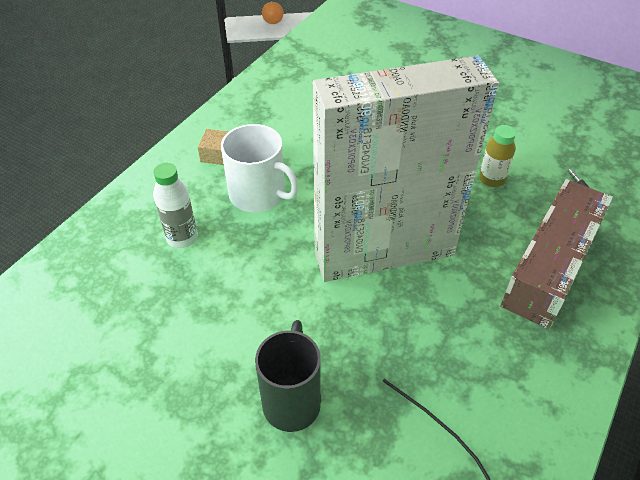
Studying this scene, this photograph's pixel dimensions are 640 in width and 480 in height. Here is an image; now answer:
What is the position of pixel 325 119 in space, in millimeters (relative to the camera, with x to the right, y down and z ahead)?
(6, -124, 641)

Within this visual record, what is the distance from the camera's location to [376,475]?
2.241 feet

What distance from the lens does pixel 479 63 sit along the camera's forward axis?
2.242 ft

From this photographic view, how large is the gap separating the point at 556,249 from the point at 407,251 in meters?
0.19

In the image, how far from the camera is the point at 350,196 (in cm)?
73.8

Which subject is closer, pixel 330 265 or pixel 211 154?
pixel 330 265

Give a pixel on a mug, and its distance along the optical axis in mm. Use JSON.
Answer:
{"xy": [256, 178], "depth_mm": 888}

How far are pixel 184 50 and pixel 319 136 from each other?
2.09 meters

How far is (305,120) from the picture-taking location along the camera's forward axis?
1.08 m

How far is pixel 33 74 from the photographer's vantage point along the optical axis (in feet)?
8.11

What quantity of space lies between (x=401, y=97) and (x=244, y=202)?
0.36 m

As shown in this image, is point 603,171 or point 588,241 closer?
point 588,241

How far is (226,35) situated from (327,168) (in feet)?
5.38

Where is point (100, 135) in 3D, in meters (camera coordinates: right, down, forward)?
(-0.787, -0.375, 2.228)

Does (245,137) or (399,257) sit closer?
(399,257)

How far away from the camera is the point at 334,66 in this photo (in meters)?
1.19

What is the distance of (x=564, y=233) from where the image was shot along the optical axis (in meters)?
0.82

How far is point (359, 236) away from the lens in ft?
2.62
